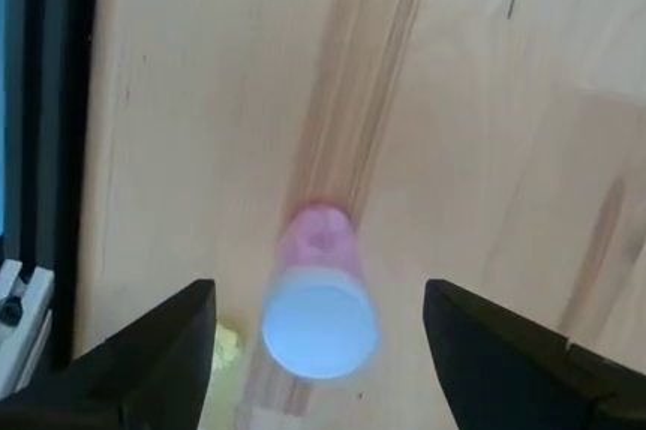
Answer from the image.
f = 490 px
1. What is the separation between the fingertips and the white cap at (318, 295) in inches?
~0.4 inches.
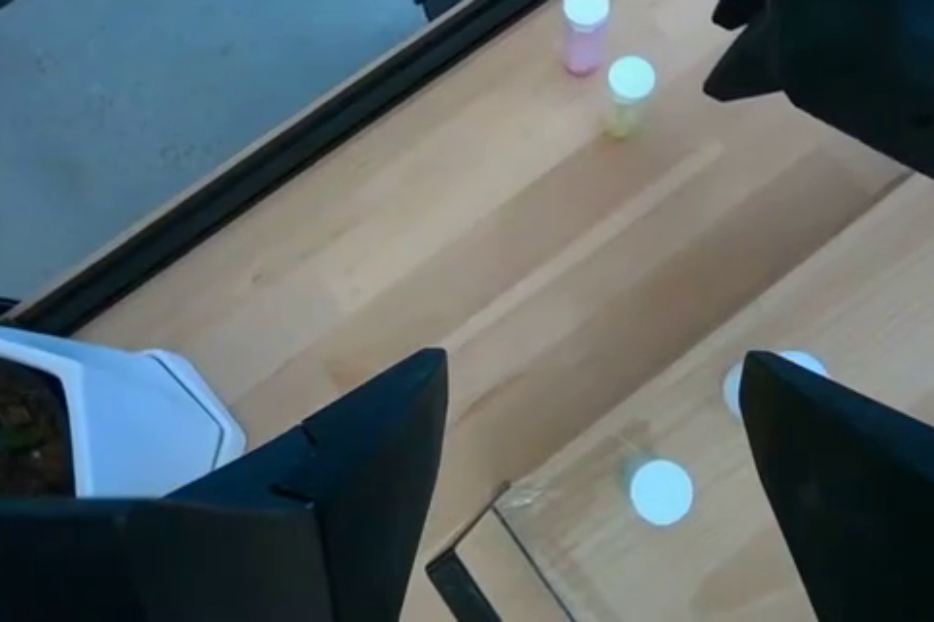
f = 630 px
2. What is the separation between the fingertips and the white plant pot at (88, 417) in inches?
~9.3 inches.
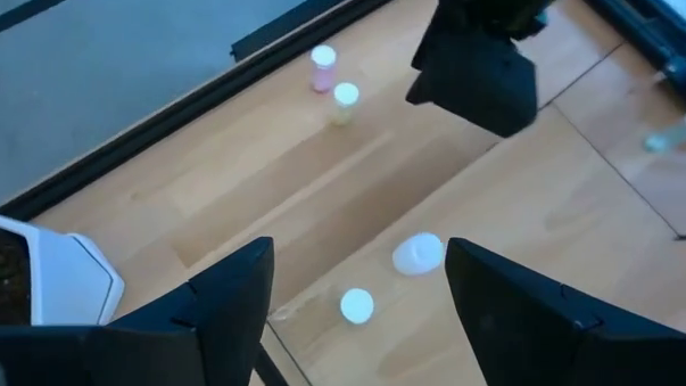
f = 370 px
3. What is the separation between the fingertips and the white pot at (38, 273) in inches?
~10.3 inches.
